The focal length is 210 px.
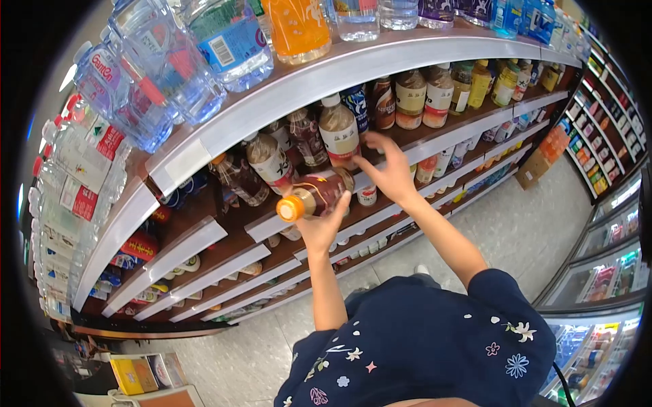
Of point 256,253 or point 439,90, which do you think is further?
point 256,253

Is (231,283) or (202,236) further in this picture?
(231,283)

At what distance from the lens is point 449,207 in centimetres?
132.5

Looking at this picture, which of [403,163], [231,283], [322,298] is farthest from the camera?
[231,283]

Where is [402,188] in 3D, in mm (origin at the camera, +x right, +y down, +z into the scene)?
(110, -50, 343)

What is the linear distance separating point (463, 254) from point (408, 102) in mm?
334

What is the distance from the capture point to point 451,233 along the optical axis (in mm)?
349

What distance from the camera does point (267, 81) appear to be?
7.31 inches

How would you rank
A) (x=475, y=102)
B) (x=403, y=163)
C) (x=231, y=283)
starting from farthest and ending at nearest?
(x=231, y=283)
(x=475, y=102)
(x=403, y=163)

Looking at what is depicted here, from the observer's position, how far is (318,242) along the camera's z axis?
0.326 m

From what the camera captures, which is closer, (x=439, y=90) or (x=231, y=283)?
(x=439, y=90)

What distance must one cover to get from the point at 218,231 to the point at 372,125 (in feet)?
1.389

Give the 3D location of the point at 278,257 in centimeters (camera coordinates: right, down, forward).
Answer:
(-25.3, 17.2, 84.5)

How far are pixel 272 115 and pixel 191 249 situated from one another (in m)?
0.332

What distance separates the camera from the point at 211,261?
549 mm

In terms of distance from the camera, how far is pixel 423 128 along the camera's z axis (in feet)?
1.527

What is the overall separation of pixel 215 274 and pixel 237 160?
1.398ft

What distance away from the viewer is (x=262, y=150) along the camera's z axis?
0.322 meters

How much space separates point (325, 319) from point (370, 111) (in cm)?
46.8

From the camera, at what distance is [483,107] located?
0.465 meters

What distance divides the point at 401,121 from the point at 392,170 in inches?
7.67

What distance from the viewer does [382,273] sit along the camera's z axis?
4.929 feet

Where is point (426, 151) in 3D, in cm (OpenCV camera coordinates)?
(21.9, -16.4, 46.3)
